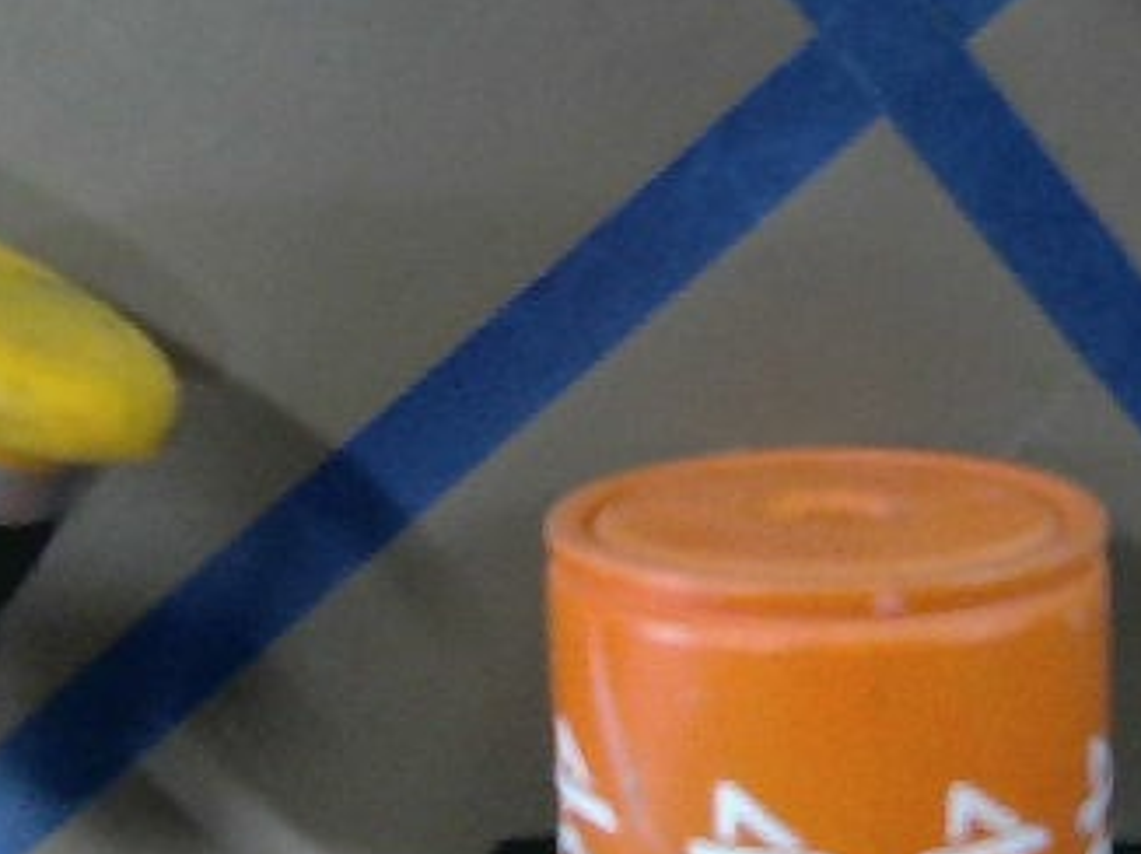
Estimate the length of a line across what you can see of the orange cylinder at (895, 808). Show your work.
Real span: about 4.4 cm
Edges: (561, 808), (1107, 808)
Span in the image = 1107 - 561 = 546 px
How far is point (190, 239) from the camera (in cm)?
14.9
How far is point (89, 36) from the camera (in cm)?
14.6
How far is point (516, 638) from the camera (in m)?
0.16
